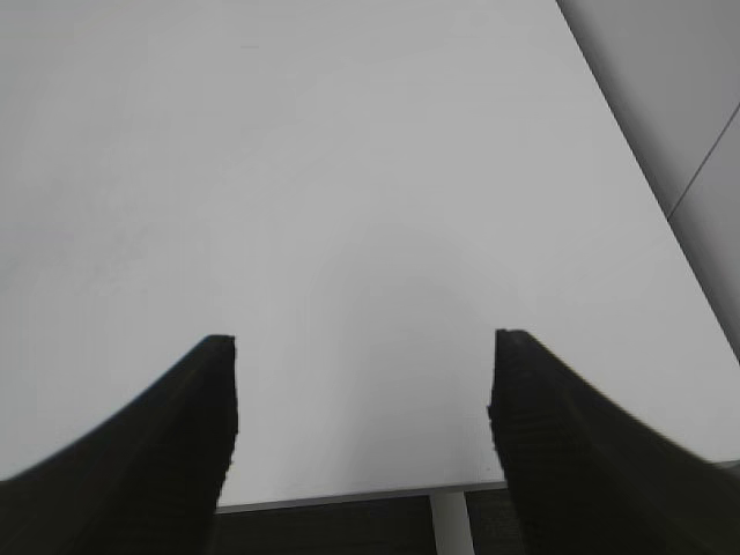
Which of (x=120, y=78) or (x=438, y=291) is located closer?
(x=438, y=291)

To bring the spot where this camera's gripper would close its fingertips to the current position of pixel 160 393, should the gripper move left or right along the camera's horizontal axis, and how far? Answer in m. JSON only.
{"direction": "left", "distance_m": 0.033}

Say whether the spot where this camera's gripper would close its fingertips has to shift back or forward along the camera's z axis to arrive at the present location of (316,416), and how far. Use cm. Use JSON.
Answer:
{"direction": "forward", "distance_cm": 23.0}

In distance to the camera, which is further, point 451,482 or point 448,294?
point 448,294

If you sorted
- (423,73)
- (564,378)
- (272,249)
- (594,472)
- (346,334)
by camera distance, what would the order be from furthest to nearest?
(423,73) > (272,249) > (346,334) > (564,378) > (594,472)

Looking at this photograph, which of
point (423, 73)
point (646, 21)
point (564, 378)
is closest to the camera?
point (564, 378)

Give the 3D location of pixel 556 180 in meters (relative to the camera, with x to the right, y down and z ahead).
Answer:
(0.149, -0.061, 0.461)

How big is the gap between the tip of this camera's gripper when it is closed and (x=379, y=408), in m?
0.242

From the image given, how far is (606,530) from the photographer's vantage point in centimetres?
7.0

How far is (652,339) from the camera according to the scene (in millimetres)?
375

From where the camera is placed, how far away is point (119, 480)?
7.0cm

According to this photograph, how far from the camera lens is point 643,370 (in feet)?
1.189

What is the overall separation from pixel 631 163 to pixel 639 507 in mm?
457

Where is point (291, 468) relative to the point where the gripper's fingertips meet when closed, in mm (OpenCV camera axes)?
(-46, 99, 212)

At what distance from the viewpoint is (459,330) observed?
38.3 cm

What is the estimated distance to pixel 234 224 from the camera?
44.1cm

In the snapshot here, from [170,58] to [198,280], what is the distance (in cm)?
27.3

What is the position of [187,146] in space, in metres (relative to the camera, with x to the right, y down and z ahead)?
(-0.160, -0.095, 0.493)

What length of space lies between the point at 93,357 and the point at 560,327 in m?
0.311

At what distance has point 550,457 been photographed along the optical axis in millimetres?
90

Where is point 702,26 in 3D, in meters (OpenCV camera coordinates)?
(0.236, -0.165, 0.410)

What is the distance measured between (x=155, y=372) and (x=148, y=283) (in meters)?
0.072

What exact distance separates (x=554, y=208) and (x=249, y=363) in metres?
0.258

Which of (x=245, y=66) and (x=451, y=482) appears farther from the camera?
(x=245, y=66)

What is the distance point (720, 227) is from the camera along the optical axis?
1.347 ft

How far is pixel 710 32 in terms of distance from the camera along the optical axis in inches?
15.83

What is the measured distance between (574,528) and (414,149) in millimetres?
427
